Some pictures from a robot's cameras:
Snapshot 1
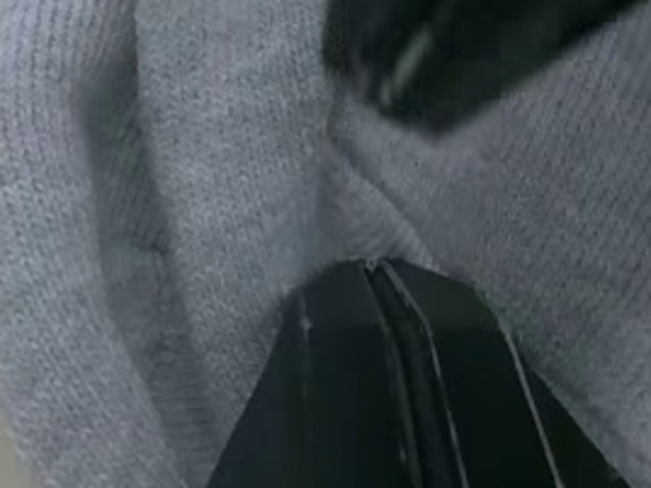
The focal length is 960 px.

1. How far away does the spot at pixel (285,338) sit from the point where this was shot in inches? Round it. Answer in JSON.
{"result_in": 3}
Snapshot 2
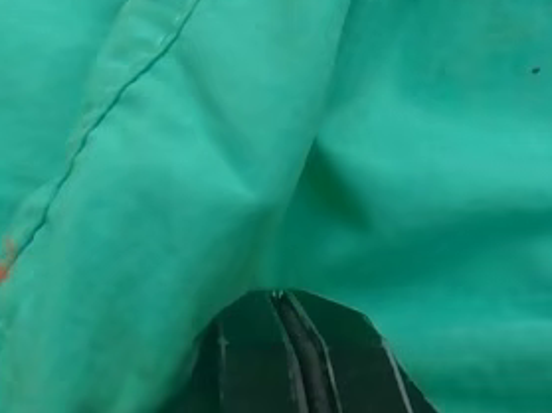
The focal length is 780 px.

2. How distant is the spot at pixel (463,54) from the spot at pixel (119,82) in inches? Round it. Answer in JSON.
{"result_in": 2}
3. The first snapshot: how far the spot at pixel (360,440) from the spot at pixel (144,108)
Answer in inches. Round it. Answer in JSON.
{"result_in": 2}
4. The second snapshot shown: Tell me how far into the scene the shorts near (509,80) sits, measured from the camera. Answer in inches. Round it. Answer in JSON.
{"result_in": 4}
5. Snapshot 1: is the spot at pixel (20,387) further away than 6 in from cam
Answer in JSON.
{"result": false}
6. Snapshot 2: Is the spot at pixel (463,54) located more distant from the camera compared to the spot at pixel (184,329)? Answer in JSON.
{"result": true}
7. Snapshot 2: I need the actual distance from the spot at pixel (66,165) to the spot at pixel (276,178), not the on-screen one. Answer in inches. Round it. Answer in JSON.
{"result_in": 1}
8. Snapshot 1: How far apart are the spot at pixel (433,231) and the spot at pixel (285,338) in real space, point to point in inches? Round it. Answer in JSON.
{"result_in": 1}
